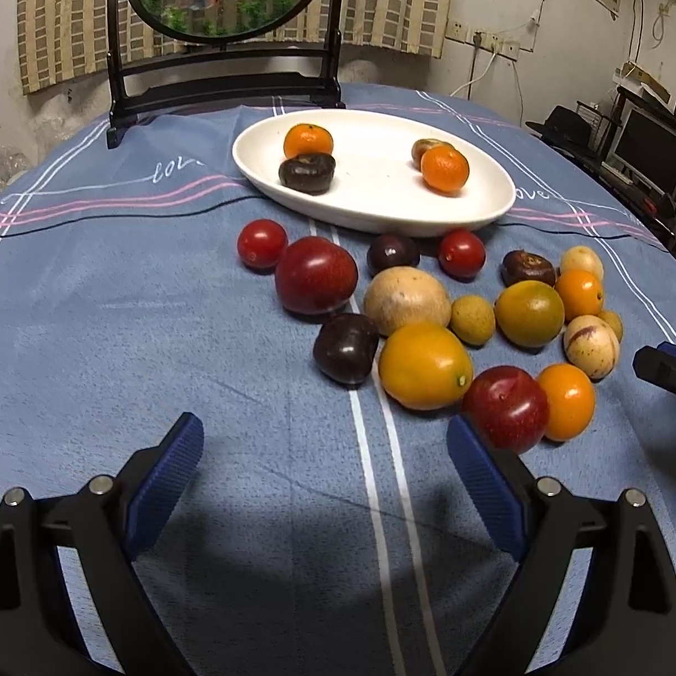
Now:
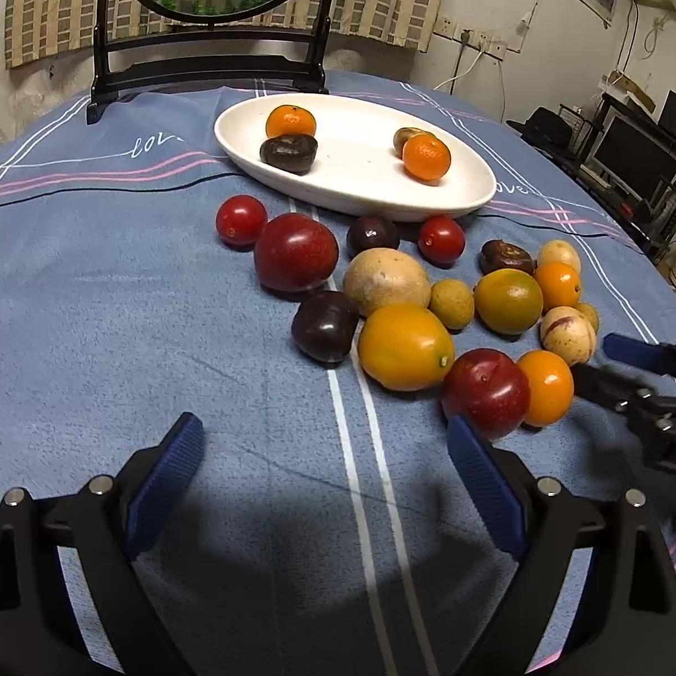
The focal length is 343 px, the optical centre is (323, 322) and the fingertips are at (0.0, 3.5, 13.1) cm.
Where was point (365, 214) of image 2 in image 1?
[385, 232]
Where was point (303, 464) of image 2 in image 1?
[324, 483]
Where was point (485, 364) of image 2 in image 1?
[504, 381]
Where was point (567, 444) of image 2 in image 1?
[589, 458]
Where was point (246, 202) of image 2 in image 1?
[266, 226]
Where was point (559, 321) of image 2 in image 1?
[582, 331]
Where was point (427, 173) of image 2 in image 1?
[446, 185]
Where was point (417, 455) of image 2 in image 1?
[436, 472]
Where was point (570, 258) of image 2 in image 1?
[592, 265]
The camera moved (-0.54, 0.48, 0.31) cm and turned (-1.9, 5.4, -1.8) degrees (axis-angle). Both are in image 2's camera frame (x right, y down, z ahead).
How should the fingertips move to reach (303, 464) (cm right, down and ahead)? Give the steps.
Match in image 1: (324, 483)
Lens distortion: too large to triangulate
Depth ≈ 12.2 cm
Right of the camera ≈ -0.8 cm
Down from the camera ≈ 5.4 cm
Offset = (right, down, depth) - fingertips = (-0.8, 5.4, 12.2) - (0.0, 3.5, 13.1) = (-0.8, 1.9, -0.9) cm
Would closing now pinch that exact spot? maybe
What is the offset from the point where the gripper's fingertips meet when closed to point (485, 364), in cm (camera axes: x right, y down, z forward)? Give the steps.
Match in image 1: (504, 381)
Lens distortion: too large to triangulate
Depth ≈ 12.5 cm
Right of the camera ≈ 6.5 cm
Down from the camera ≈ 1.7 cm
Offset = (right, down, depth) - fingertips = (6.5, 1.7, 12.5) - (0.0, 3.5, 13.1) = (6.5, -1.8, -0.6) cm
Would closing now pinch that exact spot? no
